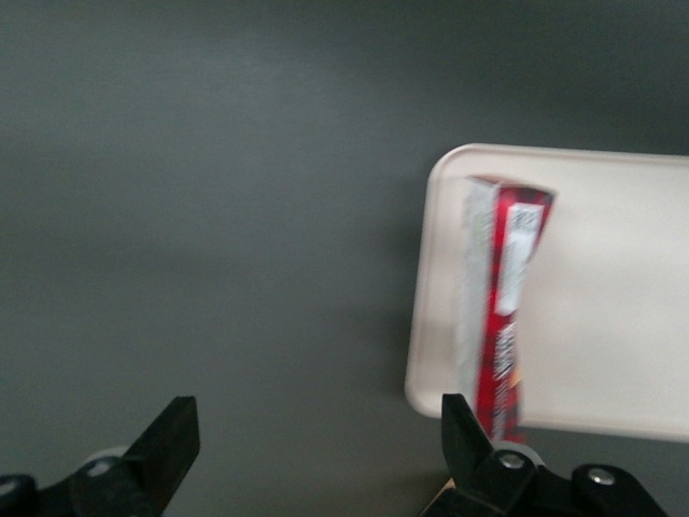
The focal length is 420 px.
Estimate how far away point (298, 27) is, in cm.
35.0
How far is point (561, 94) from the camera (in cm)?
34.7
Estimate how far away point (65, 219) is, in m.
0.408
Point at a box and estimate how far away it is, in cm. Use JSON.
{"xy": [498, 308], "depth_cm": 28.5}
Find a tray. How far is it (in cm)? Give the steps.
Position in the image: (602, 268)
Endpoints: (546, 426), (563, 150)
Size in the image = √((563 - 546)² + (426 - 150)²) = 277 px
Physical size ≈ 27.2 cm
Distance from the camera = focal length · physical size / size in the image = 420 · 27.2 / 277 = 41.2 cm
